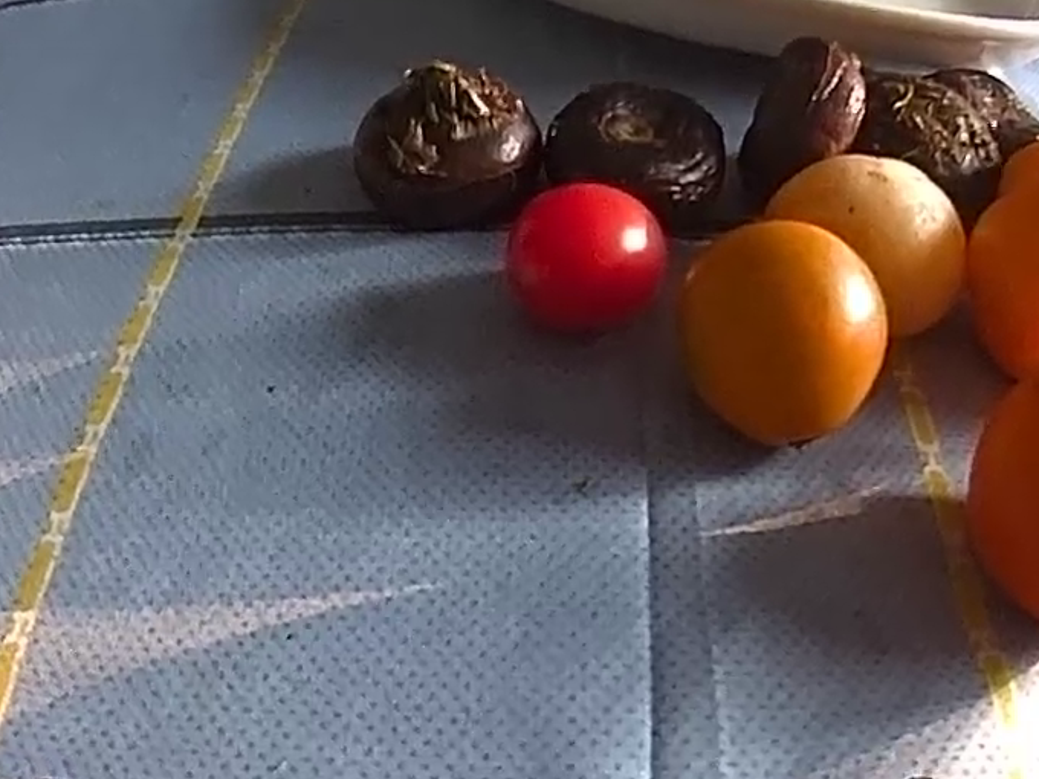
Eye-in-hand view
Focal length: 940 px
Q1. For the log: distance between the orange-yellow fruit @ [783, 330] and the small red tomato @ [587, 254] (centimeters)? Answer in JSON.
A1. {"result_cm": 4.0}

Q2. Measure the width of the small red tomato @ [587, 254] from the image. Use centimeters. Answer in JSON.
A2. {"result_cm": 3.1}

